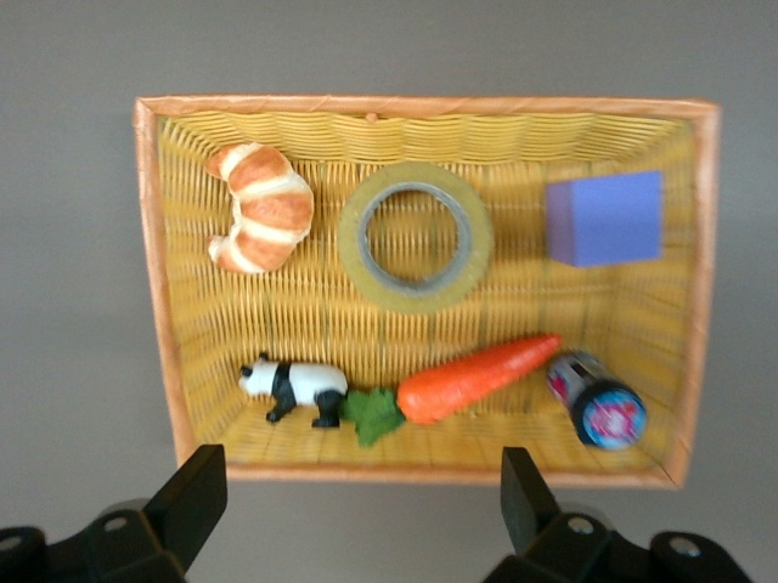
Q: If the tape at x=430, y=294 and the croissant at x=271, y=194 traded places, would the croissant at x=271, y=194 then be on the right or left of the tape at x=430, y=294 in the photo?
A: right
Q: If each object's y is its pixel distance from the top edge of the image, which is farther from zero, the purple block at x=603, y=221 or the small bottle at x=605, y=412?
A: the small bottle
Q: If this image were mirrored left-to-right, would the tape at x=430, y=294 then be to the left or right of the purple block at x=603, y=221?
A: right
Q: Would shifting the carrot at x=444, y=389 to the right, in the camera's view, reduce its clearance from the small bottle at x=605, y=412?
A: yes
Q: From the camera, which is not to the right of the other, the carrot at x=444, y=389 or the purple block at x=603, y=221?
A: the carrot
